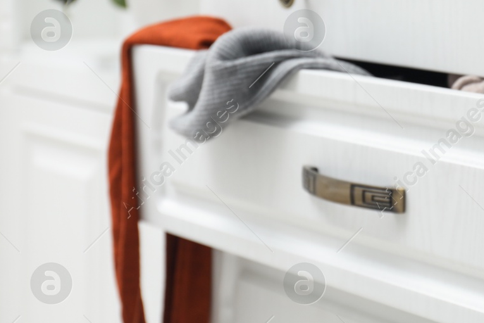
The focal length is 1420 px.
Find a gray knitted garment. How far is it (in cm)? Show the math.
Location: (239, 77)
Edge pixels: (168, 123), (353, 64)
Apparent span = sqrt((353 - 168)^2 + (123 - 64)^2) = 194 px
True span: about 19.3 cm
Depth = focal length * true span / apparent span = 1420 * 19.3 / 194 = 141.3 cm
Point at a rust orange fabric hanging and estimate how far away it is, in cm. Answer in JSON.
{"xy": [178, 250], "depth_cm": 171.3}
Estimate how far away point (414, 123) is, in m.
1.302
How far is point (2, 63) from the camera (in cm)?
235.6
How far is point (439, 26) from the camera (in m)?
1.446
